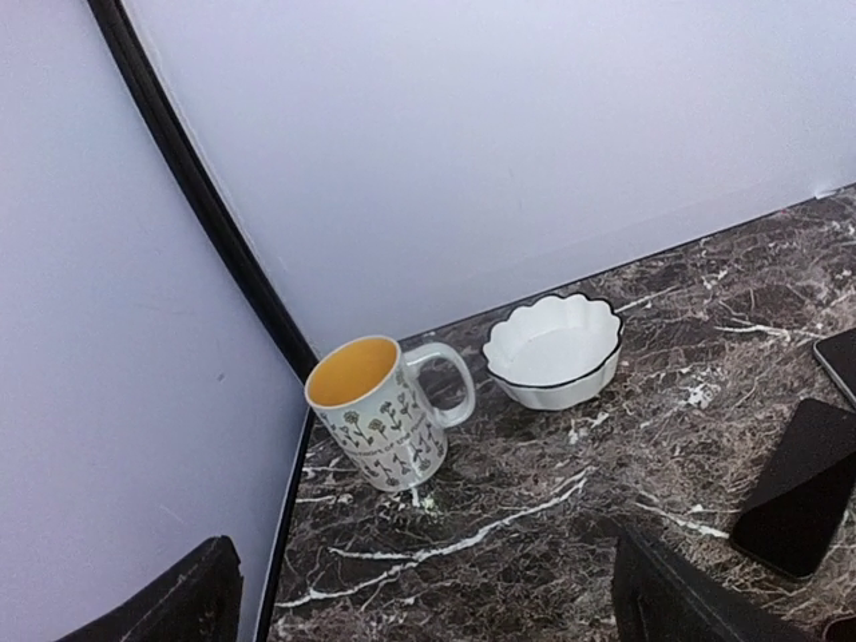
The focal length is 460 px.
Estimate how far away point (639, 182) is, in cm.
52.5
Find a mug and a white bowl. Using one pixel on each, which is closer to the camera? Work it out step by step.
Mug: pixel (391, 427), depth ≈ 35.2 cm
White bowl: pixel (551, 355), depth ≈ 45.6 cm
Compare the depths: 35.2 < 45.6
Closer to the camera: mug
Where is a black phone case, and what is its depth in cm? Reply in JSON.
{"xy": [795, 468], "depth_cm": 24.0}
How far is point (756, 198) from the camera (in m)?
0.521
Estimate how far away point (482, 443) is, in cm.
40.8
